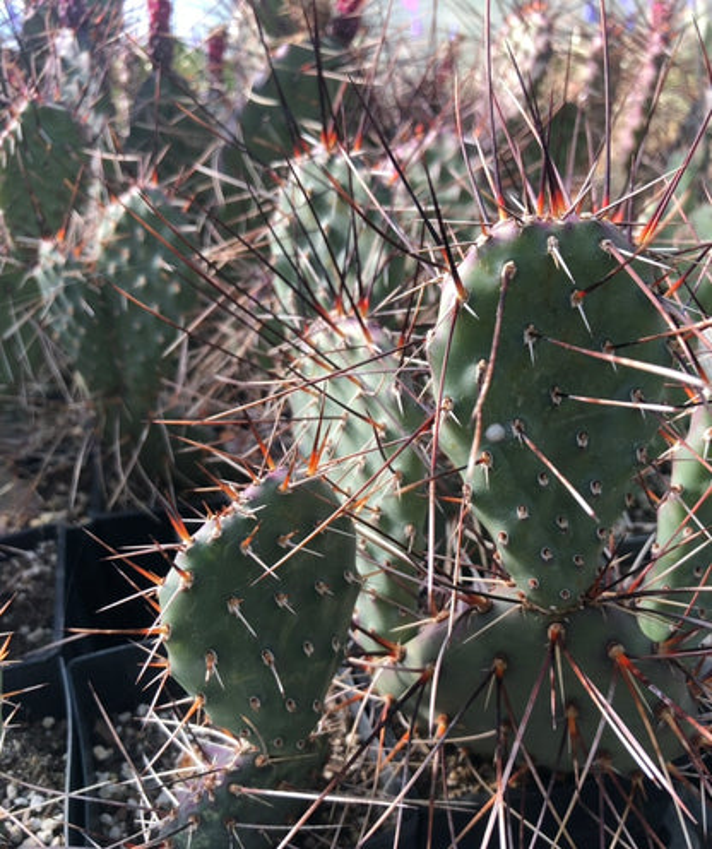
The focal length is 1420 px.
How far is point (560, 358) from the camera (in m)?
0.275
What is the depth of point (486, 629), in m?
0.322
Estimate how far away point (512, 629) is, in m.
0.320
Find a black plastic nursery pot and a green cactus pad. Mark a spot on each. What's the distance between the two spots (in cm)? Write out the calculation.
Black plastic nursery pot: pixel (103, 740), depth ≈ 39.5 cm
Green cactus pad: pixel (550, 392), depth ≈ 27.8 cm
Difference in the image plane ≈ 14.4 cm
Depth difference = 39.5 - 27.8 = 11.7 cm
Distance = sqrt(difference in the image plane^2 + depth difference^2) = sqrt(14.4^2 + 11.7^2) = 18.6 cm
